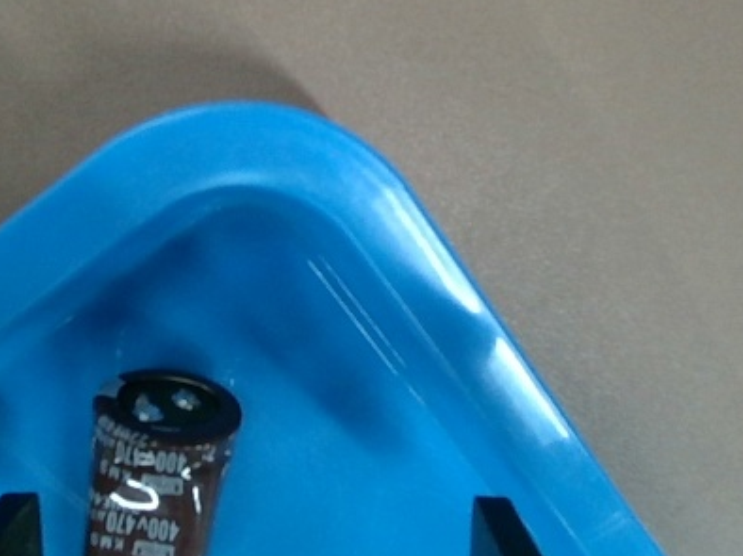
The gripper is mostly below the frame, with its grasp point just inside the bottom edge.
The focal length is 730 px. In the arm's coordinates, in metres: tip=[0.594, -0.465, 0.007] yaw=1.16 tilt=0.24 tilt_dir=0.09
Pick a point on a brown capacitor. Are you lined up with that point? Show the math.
Brown capacitor: at (153, 524)
Where the gripper would land: (253, 509)
Offset right in the image ≈ -0.020 m
Offset up in the image ≈ 0.019 m, after correcting for the viewing angle (in raw pixels, the point is below the landing spot)
Image right, in the arm's axes = (cos(yaw), sin(yaw)) = (cos(1.16), sin(1.16)) = (0.399, 0.917)
Image up, in the arm's axes = (-sin(yaw), cos(yaw)) = (-0.917, 0.399)
Move = offset right · image right + offset up · image up = -0.020 · (0.399, 0.917) + 0.019 · (-0.917, 0.399) = (-0.025, -0.011) m
New position = tip + move = (0.594, -0.465) + (-0.025, -0.011) = (0.569, -0.476) m
Distance to move = √((-0.025)² + (-0.011)²) = 0.027 m
Lined up (within 0.02 m)? 0.027 ≥ 0.02, so no
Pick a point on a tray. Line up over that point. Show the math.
Tray: at (315, 178)
Where the gripper would land: (253, 509)
Offset right in the image ≈ 0.012 m
Offset up in the image ≈ 0.086 m
Image right, in the arm's axes = (cos(yaw), sin(yaw)) = (cos(1.16), sin(1.16)) = (0.399, 0.917)
Image up, in the arm's axes = (-sin(yaw), cos(yaw)) = (-0.917, 0.399)
Move = offset right · image right + offset up · image up = 0.012 · (0.399, 0.917) + 0.086 · (-0.917, 0.399) = (-0.074, 0.045) m
New position = tip + move = (0.594, -0.465) + (-0.074, 0.045) = (0.520, -0.420) m
Distance to move = √((-0.074)² + 0.045²) = 0.087 m
Lined up before the move (within 0.02 m)? 0.087 ≥ 0.02, so no
